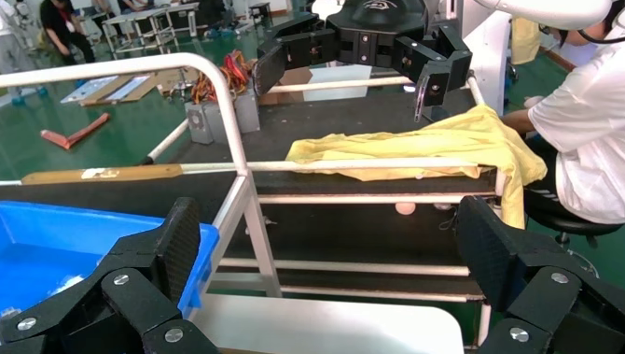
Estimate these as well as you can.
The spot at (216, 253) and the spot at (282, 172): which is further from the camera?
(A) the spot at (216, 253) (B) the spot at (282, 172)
B

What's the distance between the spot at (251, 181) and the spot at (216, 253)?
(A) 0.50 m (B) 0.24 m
B

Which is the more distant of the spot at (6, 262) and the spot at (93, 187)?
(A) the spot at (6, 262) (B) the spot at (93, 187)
B

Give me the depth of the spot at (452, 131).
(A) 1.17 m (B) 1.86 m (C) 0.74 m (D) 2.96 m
A

